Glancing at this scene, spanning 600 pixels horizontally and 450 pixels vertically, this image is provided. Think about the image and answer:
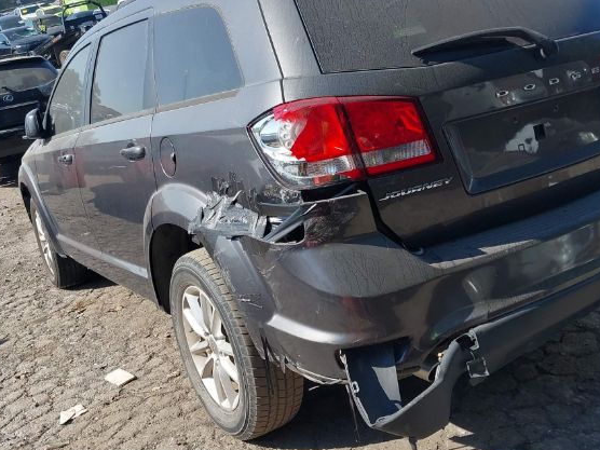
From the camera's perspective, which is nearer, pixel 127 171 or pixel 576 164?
pixel 576 164

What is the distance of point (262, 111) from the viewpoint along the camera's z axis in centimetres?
264

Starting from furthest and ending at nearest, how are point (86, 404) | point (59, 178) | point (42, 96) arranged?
point (42, 96), point (59, 178), point (86, 404)

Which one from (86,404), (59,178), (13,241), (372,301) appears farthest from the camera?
(13,241)

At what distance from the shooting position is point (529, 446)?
9.77 feet

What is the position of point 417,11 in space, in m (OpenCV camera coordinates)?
(0.42, -0.76, 2.74)

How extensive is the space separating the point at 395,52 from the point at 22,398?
115 inches

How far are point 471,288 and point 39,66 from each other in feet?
33.4

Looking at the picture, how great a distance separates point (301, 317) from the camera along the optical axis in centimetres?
259

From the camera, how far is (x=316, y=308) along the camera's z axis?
99.7 inches

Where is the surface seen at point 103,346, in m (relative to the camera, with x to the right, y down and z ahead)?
(-1.21, 0.75, 4.72)

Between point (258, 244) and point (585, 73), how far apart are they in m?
1.37

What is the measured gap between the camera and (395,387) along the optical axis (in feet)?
8.16

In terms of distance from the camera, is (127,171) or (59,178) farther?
(59,178)

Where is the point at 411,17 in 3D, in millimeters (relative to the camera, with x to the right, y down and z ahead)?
(393, -730, 2716)

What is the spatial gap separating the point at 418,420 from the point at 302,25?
1366 mm

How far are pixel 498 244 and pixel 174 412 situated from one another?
6.27 feet

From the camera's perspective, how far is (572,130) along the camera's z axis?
287 centimetres

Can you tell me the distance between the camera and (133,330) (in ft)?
16.0

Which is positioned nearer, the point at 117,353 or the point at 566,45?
the point at 566,45

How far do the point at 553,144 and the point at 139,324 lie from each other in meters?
3.04

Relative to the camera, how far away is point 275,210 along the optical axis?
259 centimetres

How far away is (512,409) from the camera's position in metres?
3.24
